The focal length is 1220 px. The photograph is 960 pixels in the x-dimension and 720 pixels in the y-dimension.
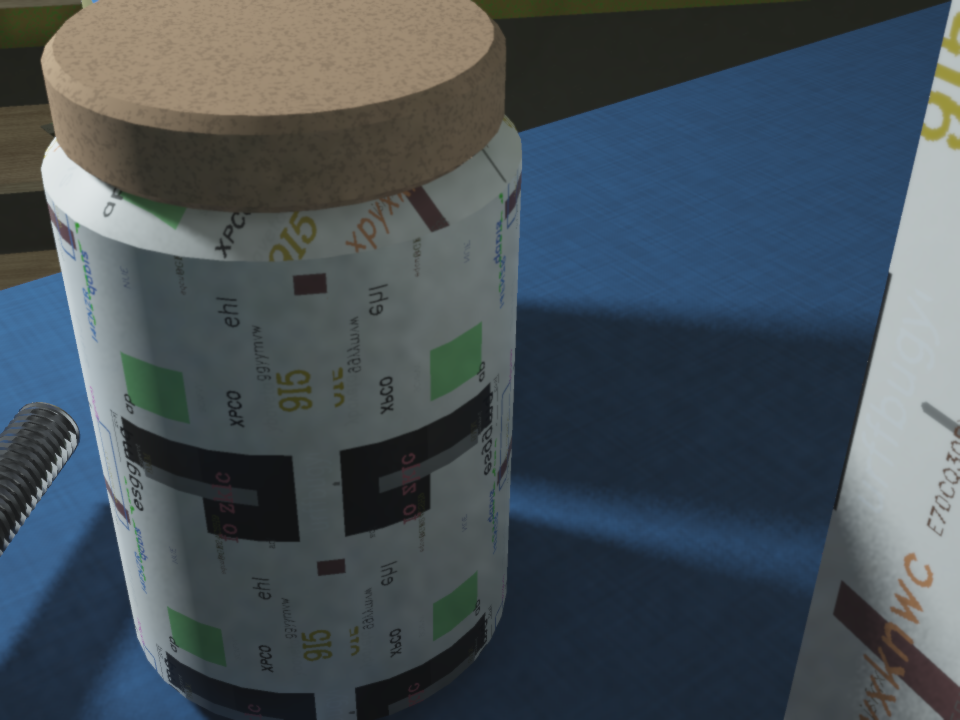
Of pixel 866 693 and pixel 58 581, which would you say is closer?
pixel 866 693

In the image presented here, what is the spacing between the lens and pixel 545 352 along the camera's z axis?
0.35 m

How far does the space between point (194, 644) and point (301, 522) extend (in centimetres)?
4.2

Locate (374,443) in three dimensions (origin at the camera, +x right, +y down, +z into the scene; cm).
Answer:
(-1.7, 1.3, 19.7)

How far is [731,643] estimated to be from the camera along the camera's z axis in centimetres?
25.9

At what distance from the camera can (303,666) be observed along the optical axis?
0.22 metres

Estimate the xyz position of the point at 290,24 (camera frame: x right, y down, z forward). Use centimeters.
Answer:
(-3.1, -5.4, 19.7)

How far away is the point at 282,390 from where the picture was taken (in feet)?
0.61

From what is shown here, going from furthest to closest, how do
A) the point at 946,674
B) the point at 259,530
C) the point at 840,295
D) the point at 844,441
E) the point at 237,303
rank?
the point at 840,295, the point at 844,441, the point at 259,530, the point at 237,303, the point at 946,674

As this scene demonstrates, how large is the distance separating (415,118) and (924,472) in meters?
0.08

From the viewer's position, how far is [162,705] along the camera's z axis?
24.3cm

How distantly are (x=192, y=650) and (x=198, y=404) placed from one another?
0.198 ft

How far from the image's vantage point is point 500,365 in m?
0.21

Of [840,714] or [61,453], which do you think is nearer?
[840,714]

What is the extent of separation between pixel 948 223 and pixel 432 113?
2.90 inches

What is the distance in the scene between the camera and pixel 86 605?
265 mm

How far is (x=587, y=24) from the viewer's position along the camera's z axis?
319.9cm
